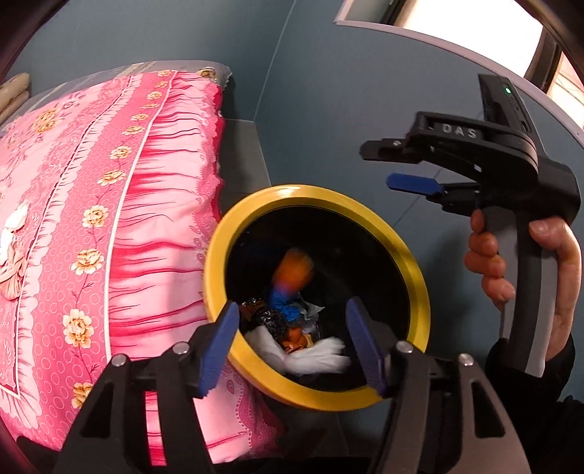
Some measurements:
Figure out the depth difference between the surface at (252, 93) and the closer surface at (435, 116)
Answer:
Approx. 125.0 cm.
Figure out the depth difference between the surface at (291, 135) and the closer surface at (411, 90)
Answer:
Approx. 56.1 cm.
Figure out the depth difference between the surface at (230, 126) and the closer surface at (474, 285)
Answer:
Approx. 115.2 cm.
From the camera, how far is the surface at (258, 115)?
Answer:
Approx. 142.4 cm.
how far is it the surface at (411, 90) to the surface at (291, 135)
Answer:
Approx. 63.3 cm.
